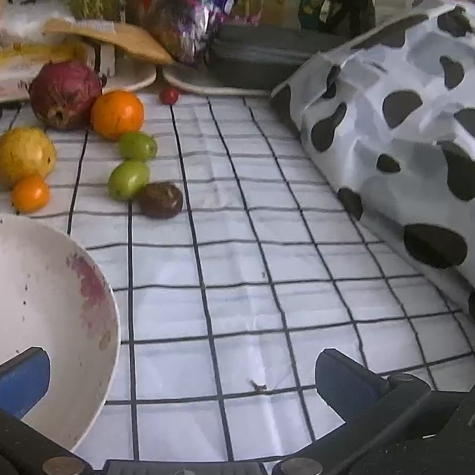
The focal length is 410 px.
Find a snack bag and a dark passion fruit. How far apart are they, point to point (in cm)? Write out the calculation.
Snack bag: at (205, 0), depth ≈ 46.0 cm
Dark passion fruit: at (161, 200), depth ≈ 30.8 cm
Offset in the image plane ≈ 29.6 cm
Depth offset = 46.0 − 30.8 = 15.2 cm
Total distance = √(offset in the image plane² + depth offset²) = √(29.6² + 15.2²) = 33.3 cm
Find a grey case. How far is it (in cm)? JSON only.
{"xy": [269, 53], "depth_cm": 43.0}
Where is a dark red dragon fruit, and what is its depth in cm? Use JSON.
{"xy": [65, 95], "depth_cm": 36.6}
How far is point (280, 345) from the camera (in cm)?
23.7
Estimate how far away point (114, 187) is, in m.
0.319
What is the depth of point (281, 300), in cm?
26.1
